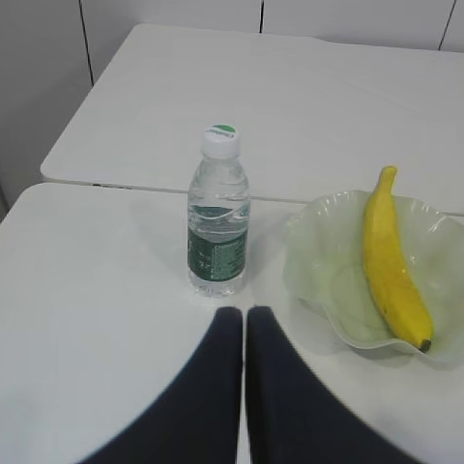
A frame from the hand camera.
Input: Suppose the banana is pushed on its right side, camera view. Does it slide toward the bottle at (218, 195)?
Output: yes
Input: Looking from the bottom of the picture upward, is the bottle at (218, 195) seen later than the banana?
Output: yes
Input: Is the banana lost if only the left half of the frame is kept?
Output: yes
